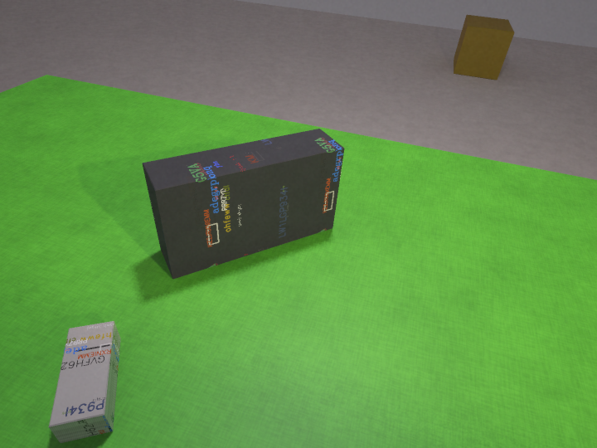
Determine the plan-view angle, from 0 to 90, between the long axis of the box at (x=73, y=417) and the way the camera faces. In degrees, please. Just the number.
18
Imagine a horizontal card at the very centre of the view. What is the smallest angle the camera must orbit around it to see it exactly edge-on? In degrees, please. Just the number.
39
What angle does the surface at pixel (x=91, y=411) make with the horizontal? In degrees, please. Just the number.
0
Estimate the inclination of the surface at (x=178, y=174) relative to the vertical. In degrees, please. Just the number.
90
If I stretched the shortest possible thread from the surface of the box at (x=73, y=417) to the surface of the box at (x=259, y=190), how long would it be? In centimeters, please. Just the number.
8
